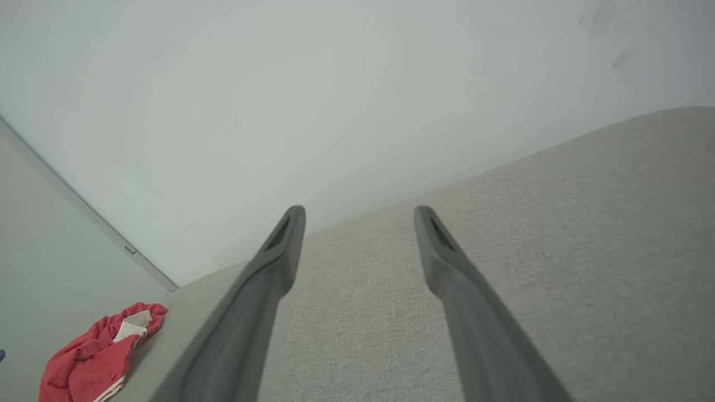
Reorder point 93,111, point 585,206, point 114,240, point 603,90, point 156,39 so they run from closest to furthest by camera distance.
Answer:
point 585,206 < point 603,90 < point 156,39 < point 93,111 < point 114,240

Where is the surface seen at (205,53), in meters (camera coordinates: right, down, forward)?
(-0.325, -0.314, 0.582)

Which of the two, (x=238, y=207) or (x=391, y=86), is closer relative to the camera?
(x=391, y=86)

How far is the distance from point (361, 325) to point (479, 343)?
23.9 cm

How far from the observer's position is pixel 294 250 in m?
0.089

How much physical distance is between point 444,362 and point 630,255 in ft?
0.558

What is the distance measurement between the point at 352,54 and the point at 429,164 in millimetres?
284

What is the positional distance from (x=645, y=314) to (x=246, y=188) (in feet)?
2.459

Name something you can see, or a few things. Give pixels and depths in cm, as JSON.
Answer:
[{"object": "garment", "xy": [95, 358], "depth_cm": 43.1}]

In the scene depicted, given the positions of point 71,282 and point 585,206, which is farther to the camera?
point 71,282

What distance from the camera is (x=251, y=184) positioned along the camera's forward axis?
0.721 m

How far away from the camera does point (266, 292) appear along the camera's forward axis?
74mm

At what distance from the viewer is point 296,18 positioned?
524mm

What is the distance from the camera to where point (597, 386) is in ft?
0.509

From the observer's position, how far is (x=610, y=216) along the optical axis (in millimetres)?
243

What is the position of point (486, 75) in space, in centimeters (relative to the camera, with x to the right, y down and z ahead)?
(25.0, -23.6, 51.5)

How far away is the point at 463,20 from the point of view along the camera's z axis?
0.480 metres

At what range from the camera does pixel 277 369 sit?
28.3 centimetres
